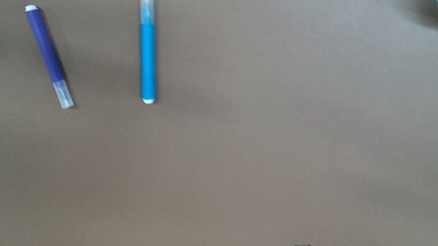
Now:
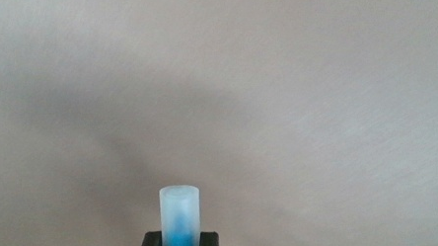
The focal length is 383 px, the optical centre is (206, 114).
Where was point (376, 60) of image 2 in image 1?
out of view
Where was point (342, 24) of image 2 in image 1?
out of view
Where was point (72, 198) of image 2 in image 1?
out of view
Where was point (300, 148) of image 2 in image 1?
out of view
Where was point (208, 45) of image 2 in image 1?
out of view
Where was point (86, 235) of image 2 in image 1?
out of view
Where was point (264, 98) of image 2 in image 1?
out of view
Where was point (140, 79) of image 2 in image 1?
out of view
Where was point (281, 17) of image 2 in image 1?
out of view
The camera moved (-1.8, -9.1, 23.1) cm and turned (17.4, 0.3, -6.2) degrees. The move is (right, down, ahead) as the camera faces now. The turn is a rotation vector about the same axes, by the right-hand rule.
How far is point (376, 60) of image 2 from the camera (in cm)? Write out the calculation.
Same point in image 1: out of view, so can't triangulate
Depth by eye ≈ 23.1 cm
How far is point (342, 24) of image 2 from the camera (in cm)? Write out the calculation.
Same point in image 1: out of view, so can't triangulate
Depth by eye ≈ 23.3 cm
